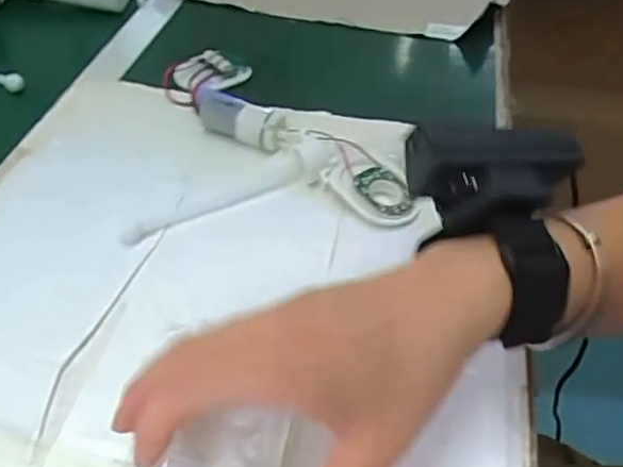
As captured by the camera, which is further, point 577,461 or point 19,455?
point 577,461

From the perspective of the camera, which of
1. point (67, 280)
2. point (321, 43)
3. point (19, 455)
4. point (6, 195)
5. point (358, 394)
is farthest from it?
point (321, 43)

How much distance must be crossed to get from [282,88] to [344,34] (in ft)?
0.415

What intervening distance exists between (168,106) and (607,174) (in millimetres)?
1002

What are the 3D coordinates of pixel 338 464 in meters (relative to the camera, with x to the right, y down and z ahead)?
(0.009, 0.081, 0.215)

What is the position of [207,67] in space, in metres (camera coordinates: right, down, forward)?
(-0.083, -0.133, 0.487)

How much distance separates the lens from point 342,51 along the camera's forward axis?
0.604m

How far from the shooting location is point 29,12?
61.8 centimetres

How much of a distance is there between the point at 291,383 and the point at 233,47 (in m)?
0.492

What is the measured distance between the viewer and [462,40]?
55.6 cm

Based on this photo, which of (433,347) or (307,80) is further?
(307,80)

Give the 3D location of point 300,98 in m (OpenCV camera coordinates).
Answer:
(-0.012, -0.153, 0.693)

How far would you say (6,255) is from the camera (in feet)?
1.141

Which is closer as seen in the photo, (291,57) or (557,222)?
(557,222)

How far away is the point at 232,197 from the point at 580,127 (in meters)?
0.908

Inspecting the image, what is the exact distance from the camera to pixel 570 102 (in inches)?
41.69

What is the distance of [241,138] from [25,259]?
0.527ft

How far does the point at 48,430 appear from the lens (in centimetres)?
28.1

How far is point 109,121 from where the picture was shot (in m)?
0.438

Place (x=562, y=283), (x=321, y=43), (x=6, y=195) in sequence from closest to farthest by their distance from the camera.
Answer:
(x=562, y=283), (x=6, y=195), (x=321, y=43)

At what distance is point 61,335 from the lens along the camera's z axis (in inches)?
12.44

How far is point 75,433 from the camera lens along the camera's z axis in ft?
0.917
